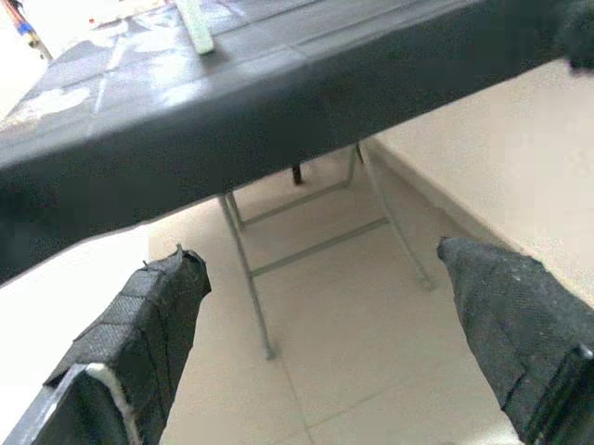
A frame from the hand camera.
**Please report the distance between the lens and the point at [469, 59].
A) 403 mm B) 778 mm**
A) 403 mm

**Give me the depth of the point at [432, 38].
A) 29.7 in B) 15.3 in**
B) 15.3 in

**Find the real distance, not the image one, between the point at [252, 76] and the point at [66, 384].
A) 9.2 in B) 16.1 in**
B) 16.1 in

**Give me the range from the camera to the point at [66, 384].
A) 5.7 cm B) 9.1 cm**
A) 5.7 cm

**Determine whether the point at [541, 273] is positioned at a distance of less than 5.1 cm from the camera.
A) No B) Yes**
A) No

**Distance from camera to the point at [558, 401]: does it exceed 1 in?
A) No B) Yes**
B) Yes

